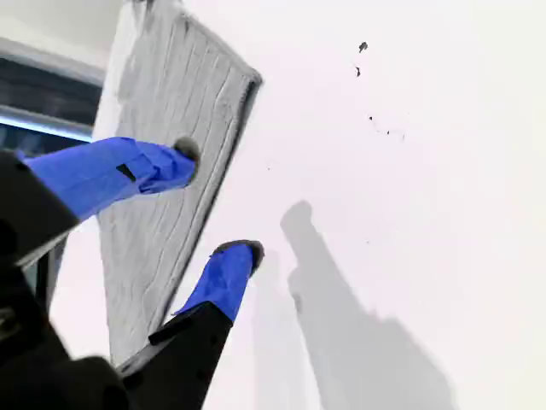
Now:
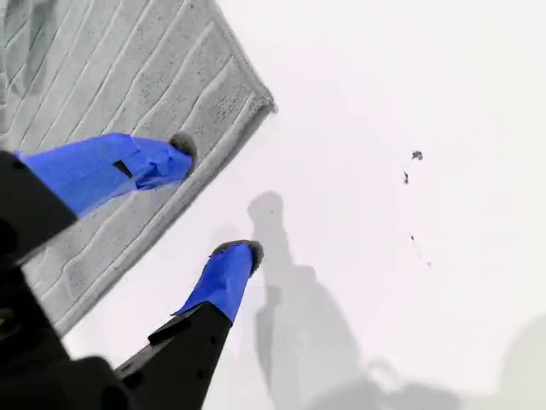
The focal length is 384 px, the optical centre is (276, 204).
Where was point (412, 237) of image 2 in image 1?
[371, 117]
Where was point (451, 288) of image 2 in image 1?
[418, 143]
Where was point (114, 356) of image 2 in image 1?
hidden
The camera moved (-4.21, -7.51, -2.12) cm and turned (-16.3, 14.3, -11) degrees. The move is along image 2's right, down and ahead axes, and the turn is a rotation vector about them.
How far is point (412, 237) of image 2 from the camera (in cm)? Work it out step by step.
Match in image 1: (371, 117)
Lens distortion: small
Without the rotation = (371, 117) rotated by (16.3, -14.3, 11) degrees = (305, 9)
Parallax in y = 9 - 237 = -228 px
Pixels from centre = 9 - 204 = -195 px
Depth = (focal length * move down - pixels from centre * move ahead) / parallax = (384 * (-7.51) - (-195) * (-2.12)) / (-228) = (-2883.84 - 413.4) / (-228) = -3297.24 / (-228) = 14.5 cm
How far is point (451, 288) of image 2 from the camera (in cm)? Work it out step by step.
Match in image 1: (418, 143)
Lens distortion: small
Without the rotation = (418, 143) rotated by (16.3, -14.3, 11) degrees = (343, 51)
Parallax in y = 51 - 288 = -237 px
Pixels from centre = 51 - 204 = -153 px
Depth = (focal length * move down - pixels from centre * move ahead) / parallax = (384 * (-7.51) - (-153) * (-2.12)) / (-237) = (-2883.84 - 324.36) / (-237) = -3208.2 / (-237) = 13.5 cm
